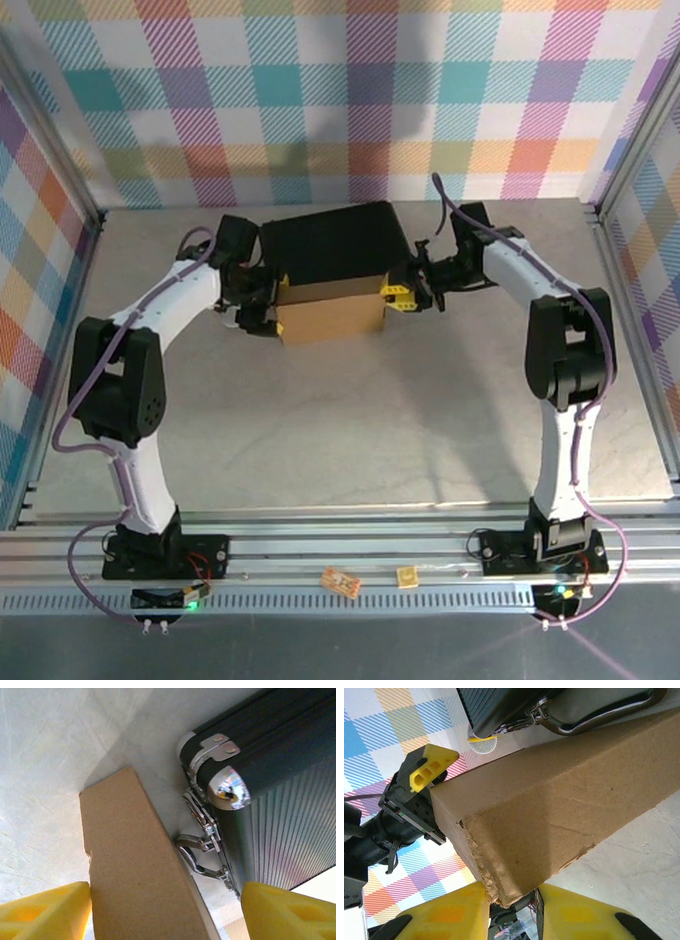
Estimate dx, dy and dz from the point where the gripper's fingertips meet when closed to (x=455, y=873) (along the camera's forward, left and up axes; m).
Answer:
(0.757, 0.227, -0.208)

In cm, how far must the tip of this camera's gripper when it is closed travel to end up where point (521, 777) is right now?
5.4

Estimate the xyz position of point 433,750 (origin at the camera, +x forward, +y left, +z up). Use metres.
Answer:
(0.220, 0.082, 0.069)

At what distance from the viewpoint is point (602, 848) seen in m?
0.23

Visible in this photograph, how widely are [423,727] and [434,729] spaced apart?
0.03 metres

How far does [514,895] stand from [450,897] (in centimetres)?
2.6

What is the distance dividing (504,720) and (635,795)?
0.14 m

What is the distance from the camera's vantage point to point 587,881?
295 millimetres

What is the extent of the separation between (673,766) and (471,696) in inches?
7.53

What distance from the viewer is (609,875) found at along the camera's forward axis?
0.24m

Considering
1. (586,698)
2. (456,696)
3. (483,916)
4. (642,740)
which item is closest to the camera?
(483,916)

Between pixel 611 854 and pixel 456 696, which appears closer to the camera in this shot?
pixel 611 854

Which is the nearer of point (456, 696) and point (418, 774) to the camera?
point (418, 774)

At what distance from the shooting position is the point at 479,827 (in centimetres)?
7.1

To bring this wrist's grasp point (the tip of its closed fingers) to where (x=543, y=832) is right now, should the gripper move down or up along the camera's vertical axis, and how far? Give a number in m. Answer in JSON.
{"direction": "up", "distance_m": 0.028}

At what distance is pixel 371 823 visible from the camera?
264mm

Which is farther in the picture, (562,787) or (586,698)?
(586,698)

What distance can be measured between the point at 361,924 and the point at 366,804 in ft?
1.39

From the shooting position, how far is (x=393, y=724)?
603mm

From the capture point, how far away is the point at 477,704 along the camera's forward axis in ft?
0.68

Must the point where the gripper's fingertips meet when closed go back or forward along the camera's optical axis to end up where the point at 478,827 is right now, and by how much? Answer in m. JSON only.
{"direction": "back", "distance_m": 0.022}

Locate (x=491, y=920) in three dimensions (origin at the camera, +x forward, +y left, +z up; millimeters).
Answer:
(535, 48, -277)

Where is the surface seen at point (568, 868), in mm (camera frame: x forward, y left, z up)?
(331, -96, -86)

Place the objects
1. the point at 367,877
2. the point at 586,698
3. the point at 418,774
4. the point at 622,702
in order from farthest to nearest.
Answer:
the point at 367,877 → the point at 418,774 → the point at 586,698 → the point at 622,702

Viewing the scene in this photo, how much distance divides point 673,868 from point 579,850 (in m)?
0.12

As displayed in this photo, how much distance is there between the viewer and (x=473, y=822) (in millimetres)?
70

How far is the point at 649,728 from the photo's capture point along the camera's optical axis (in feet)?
0.33
